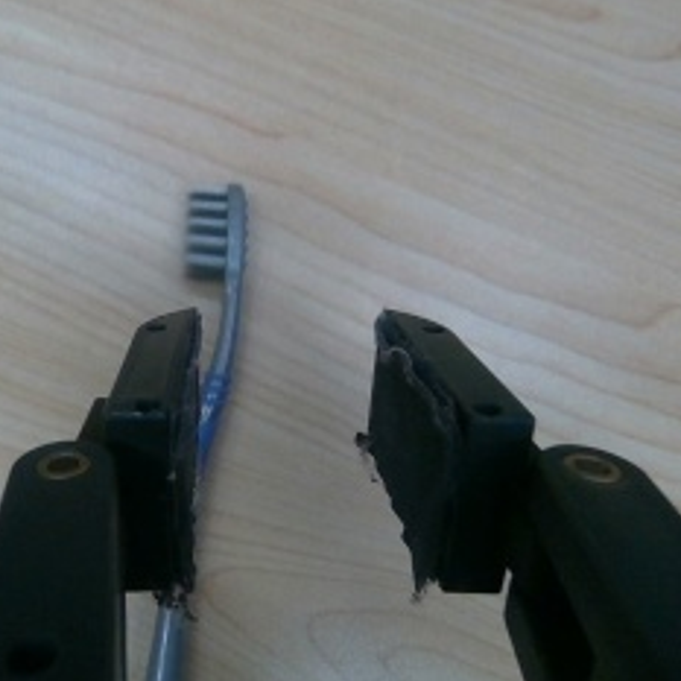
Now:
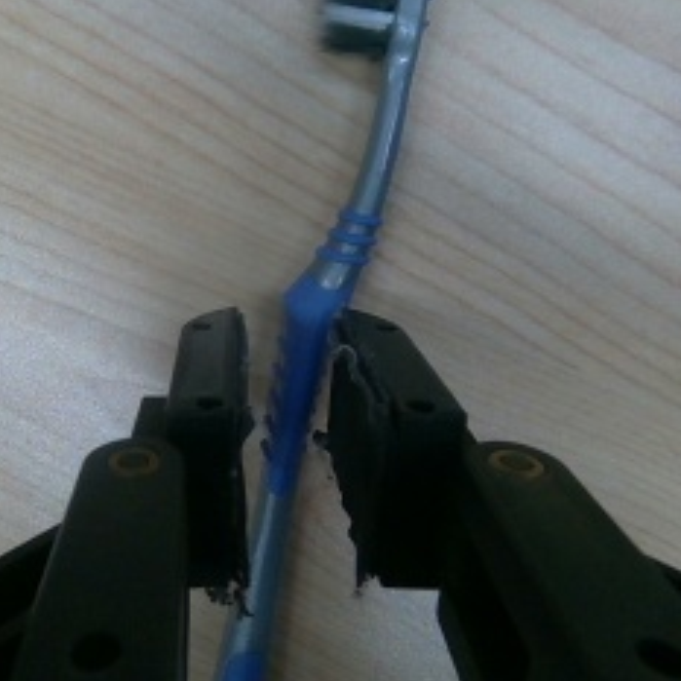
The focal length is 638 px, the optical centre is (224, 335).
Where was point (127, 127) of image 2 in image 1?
[64, 330]
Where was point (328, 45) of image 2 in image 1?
[190, 277]
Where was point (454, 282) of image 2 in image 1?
[287, 418]
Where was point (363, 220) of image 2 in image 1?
[220, 378]
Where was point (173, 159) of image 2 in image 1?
[95, 348]
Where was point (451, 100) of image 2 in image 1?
[270, 305]
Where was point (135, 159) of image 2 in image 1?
[70, 350]
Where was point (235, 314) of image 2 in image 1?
moved
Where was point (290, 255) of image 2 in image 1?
hidden
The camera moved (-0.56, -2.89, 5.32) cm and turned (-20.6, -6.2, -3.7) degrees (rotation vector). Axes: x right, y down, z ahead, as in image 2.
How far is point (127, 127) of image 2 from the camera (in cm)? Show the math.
In image 1: (64, 330)
Lens distortion: small
Without the rotation = (64, 330) rotated by (20.6, 6.2, 3.7) degrees = (136, 83)
Disparity in y = 83 - 127 = -44 px
Pixels from centre = 83 - 335 = -252 px
Depth = (focal length · move down - pixels from centre · move ahead) / disparity = (638 · (-2.89) - (-252) · 5.32) / (-44) = (-1843.82 - (-1340.64)) / (-44) = -503.18 / (-44) = 11.4 cm
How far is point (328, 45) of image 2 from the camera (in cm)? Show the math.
In image 1: (190, 277)
Lens distortion: small
Without the rotation = (190, 277) rotated by (20.6, 6.2, 3.7) degrees = (272, 26)
Disparity in x = 272 - 328 = -56 px
Pixels from centre = 272 - 224 = 48 px
Depth = (focal length · move right - pixels from centre · move ahead) / disparity = (638 · (-0.56) - 48 · 5.32) / (-56) = (-357.28 - 255.36) / (-56) = -612.64 / (-56) = 10.9 cm
